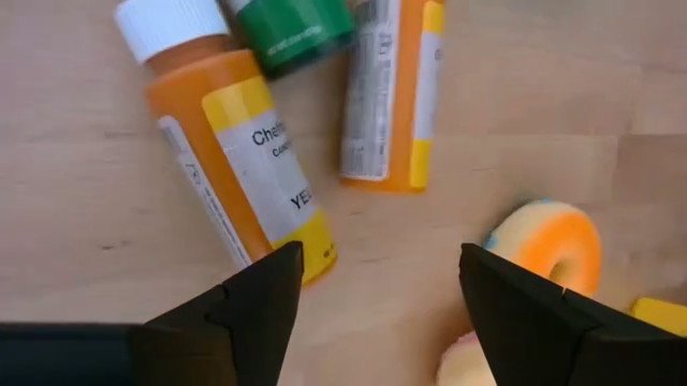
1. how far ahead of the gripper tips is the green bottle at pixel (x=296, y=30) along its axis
Approx. 1.8 centimetres.
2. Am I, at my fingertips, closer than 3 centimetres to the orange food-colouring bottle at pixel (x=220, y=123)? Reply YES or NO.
NO.
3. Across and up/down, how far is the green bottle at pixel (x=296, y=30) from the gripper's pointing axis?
Left by 2.5 centimetres / up by 6.7 centimetres.
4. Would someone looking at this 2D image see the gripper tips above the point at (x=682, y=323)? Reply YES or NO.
YES.
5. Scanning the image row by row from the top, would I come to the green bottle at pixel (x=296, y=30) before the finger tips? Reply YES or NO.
YES.
